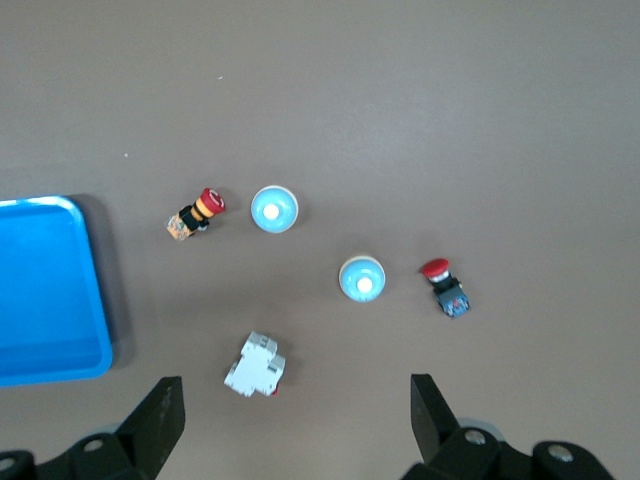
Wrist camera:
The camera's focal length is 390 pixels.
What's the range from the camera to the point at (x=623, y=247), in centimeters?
53.5 cm

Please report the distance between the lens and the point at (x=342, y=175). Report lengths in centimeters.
52.7 cm

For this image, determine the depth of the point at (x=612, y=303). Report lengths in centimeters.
55.0 cm

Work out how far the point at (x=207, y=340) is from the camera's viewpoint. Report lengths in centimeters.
57.3 cm

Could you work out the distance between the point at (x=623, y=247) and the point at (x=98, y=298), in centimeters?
73.1 cm

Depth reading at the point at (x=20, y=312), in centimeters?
56.6 cm

